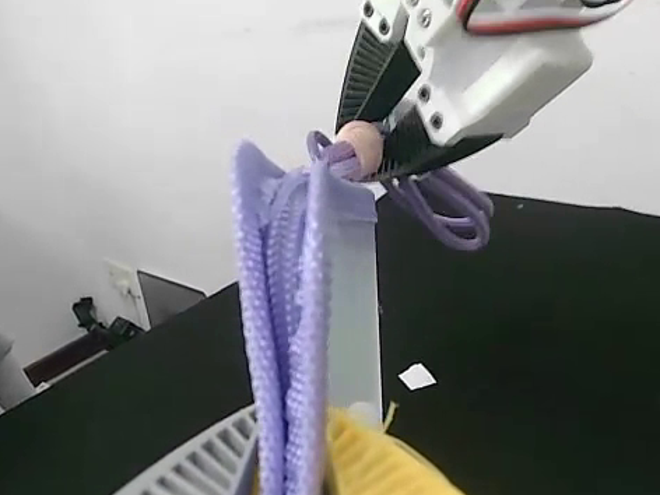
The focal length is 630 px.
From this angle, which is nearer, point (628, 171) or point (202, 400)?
point (202, 400)

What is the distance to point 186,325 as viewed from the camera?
0.654 m

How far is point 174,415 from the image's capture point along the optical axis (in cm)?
52.4

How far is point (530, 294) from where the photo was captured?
0.616m

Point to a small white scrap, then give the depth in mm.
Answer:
[415, 378], 524 mm

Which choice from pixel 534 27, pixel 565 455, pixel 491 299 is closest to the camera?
pixel 534 27

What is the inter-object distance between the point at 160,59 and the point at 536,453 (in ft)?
3.780

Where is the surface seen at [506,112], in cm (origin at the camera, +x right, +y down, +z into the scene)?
(6.3, -4.8, 22.5)

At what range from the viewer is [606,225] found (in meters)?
0.717

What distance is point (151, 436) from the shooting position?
0.506 metres

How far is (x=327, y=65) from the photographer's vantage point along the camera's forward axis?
3.372ft

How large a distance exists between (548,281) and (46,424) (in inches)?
18.84

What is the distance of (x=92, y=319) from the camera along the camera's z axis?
2134 millimetres

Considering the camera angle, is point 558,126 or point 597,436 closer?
point 597,436

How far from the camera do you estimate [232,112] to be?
1.244 meters

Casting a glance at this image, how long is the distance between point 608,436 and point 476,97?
31.6 centimetres

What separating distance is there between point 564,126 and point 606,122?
5.0 centimetres

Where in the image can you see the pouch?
(302,309)

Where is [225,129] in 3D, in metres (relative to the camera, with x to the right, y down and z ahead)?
(-0.211, -0.240, 1.281)
